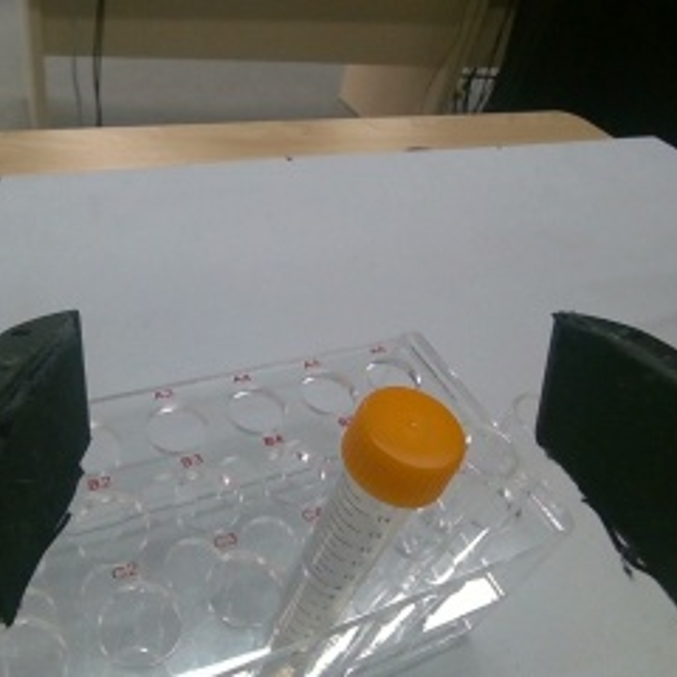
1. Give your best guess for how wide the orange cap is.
Around 0.8 in.
